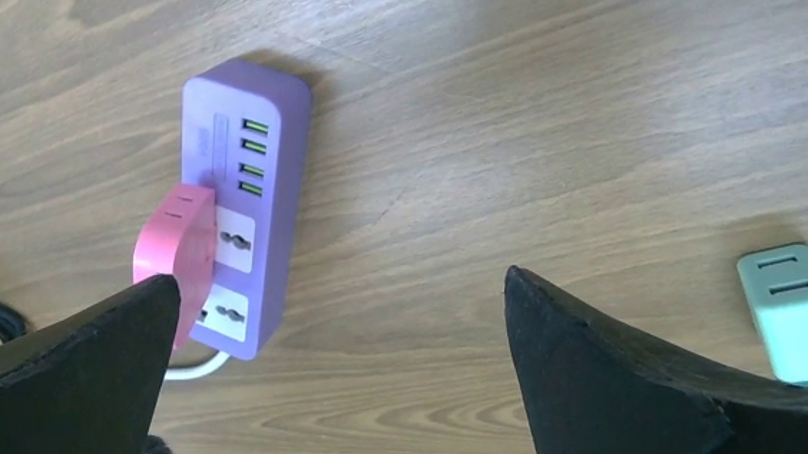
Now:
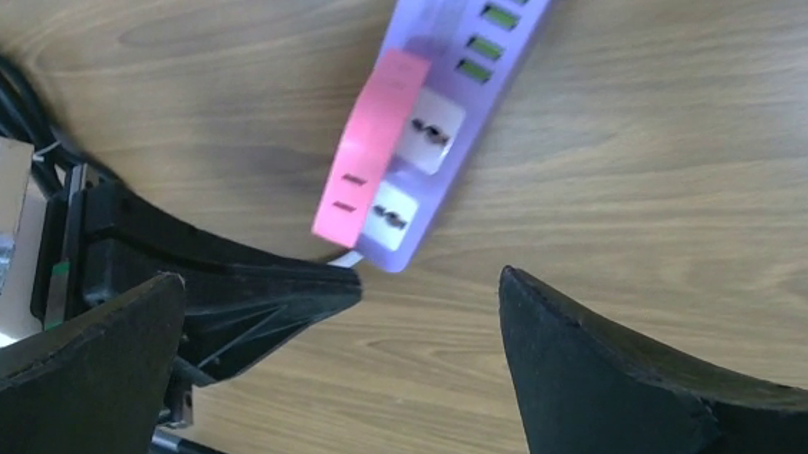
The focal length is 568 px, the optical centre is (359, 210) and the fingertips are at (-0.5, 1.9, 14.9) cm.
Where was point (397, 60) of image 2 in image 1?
[178, 194]
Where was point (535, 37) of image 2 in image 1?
[284, 157]
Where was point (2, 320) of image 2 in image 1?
out of view
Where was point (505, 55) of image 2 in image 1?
[265, 174]
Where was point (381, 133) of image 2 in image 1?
[162, 252]
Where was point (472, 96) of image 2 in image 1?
[256, 207]
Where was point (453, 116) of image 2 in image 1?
[247, 225]
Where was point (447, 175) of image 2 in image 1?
[260, 271]
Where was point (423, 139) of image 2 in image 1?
[233, 246]
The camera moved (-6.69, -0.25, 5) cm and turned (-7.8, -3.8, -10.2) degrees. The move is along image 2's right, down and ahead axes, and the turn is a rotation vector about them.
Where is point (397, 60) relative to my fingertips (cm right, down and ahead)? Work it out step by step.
In image 1: (178, 194)
Lens distortion: small
Without the rotation = (178, 194) rotated by (7.8, 3.8, 10.2) degrees = (228, 89)
Parallax in x = 228 - 397 = -169 px
Pixels from centre = 228 - 359 = -131 px
Depth = (focal length * move right - pixels from centre * move ahead) / parallax = (568 * (-6.69) - (-131) * 5) / (-169) = (-3799.92 - (-655)) / (-169) = -3144.92 / (-169) = 18.6 cm
Right of the camera = (x - centre x) * depth / focal length = (397 - 359) * 18.6 / 568 = 1.2 cm
Down from the camera = (y - centre y) * depth / focal length = (60 - 210) * 18.6 / 568 = -4.9 cm
From the fingertips = (right, down, depth) - fingertips = (1.2, -4.9, 18.6) - (-0.5, 1.9, 14.9) = (1.7, -6.8, 3.7) cm
Between the fingers? no
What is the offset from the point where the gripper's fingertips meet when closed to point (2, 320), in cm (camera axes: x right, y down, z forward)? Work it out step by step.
In image 1: out of view, so can't triangulate
Estimated depth ≈ 17.5 cm
Right of the camera ≈ -11.2 cm
Down from the camera ≈ 3.4 cm
From the fingertips = (right, down, depth) - fingertips = (-11.2, 3.4, 17.5) - (-0.5, 1.9, 14.9) = (-10.7, 1.5, 2.6) cm
Between the fingers? no
